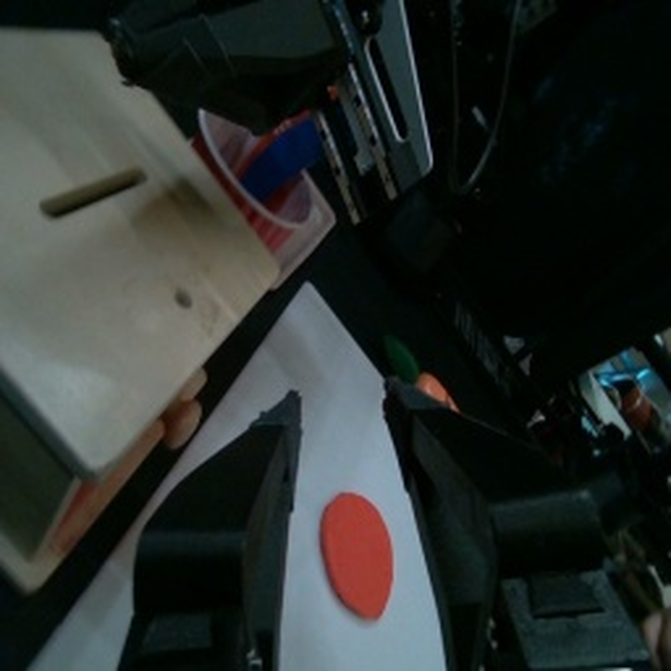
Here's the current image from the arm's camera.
How far from the flat red dough located at (x=357, y=556) is the white cutting board located at (x=289, y=355)?
Answer:
5 in.
How far from the surface at (x=480, y=546) is the surface at (x=93, y=134)?
Answer:
8 in.
How far from the surface at (x=415, y=420) is the surface at (x=342, y=512)?
Answer:
8 in.
How far from the surface at (x=439, y=342) is the surface at (x=363, y=530)?
Answer:
12 in.
which one closer to camera, the white cutting board located at (x=289, y=355) or the surface at (x=480, y=546)?
Answer:
The surface at (x=480, y=546).
From the camera's point of view, how much farther is the surface at (x=323, y=549) than the surface at (x=415, y=420)?
Answer:
7 in.
